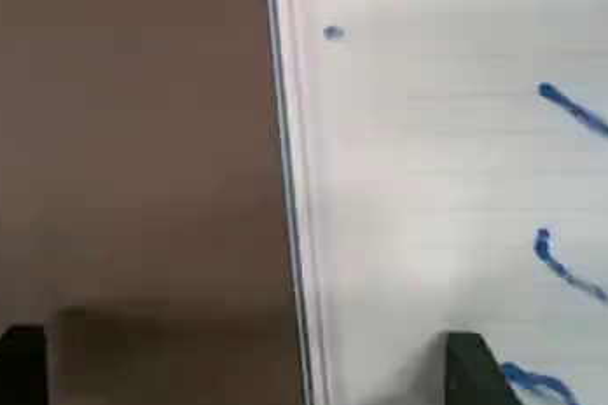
Which way to the notebook from the tool tip, left or right?
right
Measure how far the notebook sits above or below the gripper's centerline in the wrist view. Report lengths in mm.
up: 72mm
